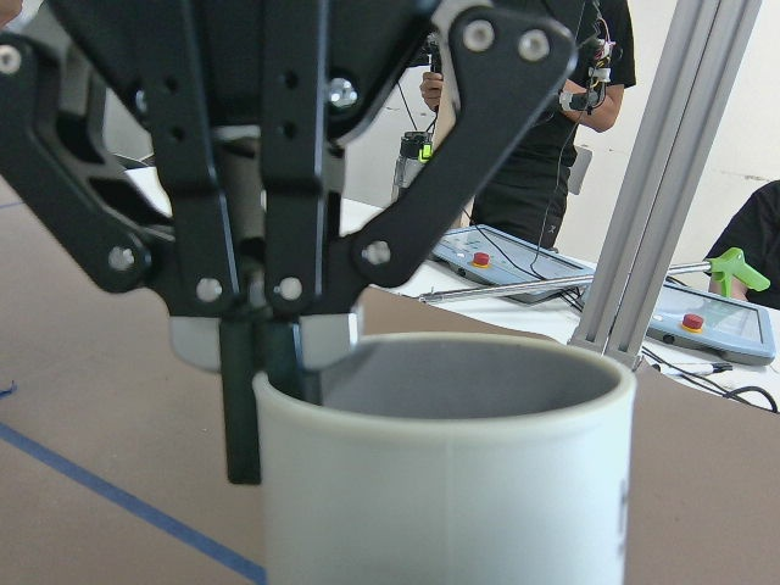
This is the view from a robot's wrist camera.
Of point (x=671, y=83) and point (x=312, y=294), point (x=312, y=294) is lower.
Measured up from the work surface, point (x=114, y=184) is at 23.7 cm.
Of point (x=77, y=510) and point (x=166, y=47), point (x=77, y=510) is lower.
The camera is 27.3 cm above the work surface.
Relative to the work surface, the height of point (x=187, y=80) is 26.2 cm.
